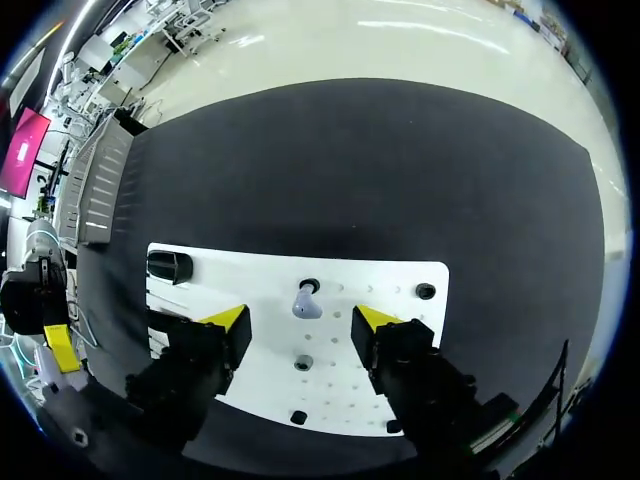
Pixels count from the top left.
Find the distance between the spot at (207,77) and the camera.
I'd say 149.4 centimeters.

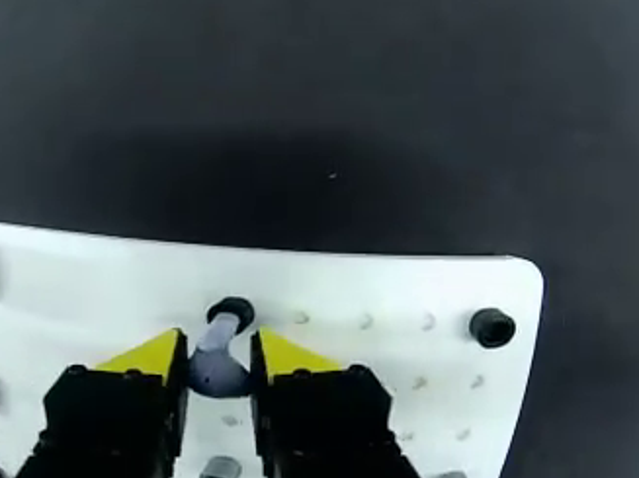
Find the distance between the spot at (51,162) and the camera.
I'd say 13.5 centimeters.

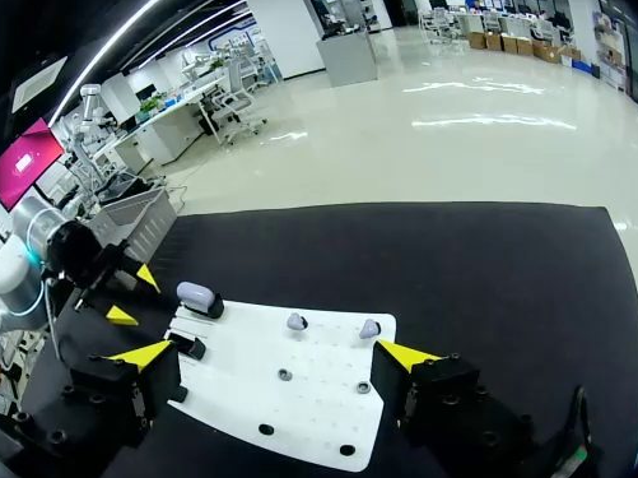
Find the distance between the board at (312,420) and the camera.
I'd say 20.7 centimeters.

